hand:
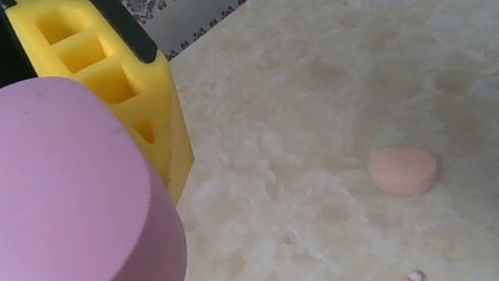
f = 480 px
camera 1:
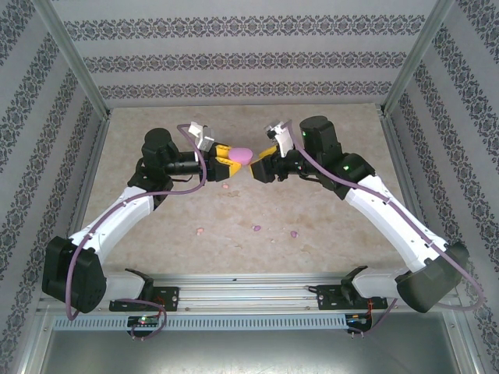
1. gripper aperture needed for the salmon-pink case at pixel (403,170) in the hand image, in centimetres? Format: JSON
{"value_cm": 6.0}
